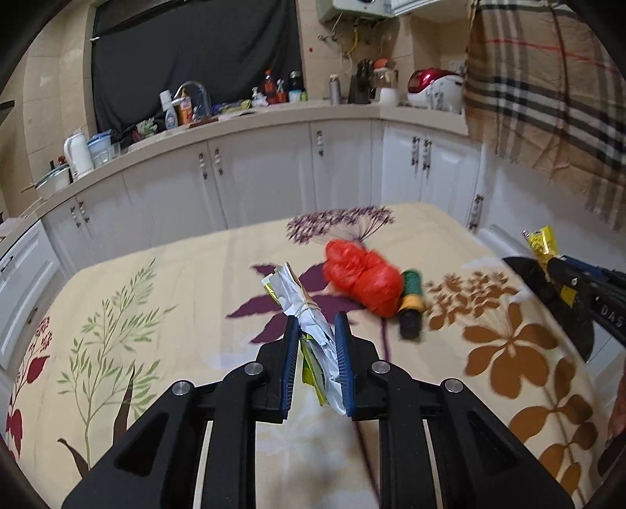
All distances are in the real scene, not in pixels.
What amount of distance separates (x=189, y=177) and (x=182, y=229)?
0.855 feet

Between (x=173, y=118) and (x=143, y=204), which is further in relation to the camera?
(x=173, y=118)

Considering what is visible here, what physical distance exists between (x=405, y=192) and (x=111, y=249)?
150.9 cm

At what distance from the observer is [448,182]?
0.714m

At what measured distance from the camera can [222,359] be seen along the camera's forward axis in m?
0.190

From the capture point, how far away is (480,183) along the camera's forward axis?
57.3cm

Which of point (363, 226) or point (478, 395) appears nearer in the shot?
point (478, 395)

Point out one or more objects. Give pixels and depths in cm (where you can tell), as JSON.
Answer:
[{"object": "tap", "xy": [207, 101], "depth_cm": 108.8}, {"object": "dark curtain", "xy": [196, 55]}, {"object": "table", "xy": [156, 298], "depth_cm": 25.8}, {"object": "kettle", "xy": [78, 154]}]

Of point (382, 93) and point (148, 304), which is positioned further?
point (382, 93)

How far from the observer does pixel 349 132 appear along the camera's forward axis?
0.984 m

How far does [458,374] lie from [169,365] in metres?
0.259

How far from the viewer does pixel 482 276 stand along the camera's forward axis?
0.242 meters

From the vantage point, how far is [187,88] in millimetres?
1058

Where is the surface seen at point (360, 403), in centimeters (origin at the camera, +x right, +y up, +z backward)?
(1.4, -4.4, -6.5)

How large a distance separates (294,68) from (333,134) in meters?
0.764

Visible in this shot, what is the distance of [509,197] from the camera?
18.93 inches

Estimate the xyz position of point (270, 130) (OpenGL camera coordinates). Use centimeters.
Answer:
(-19.3, 56.1, -89.4)

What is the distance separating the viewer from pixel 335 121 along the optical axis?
37.00 inches
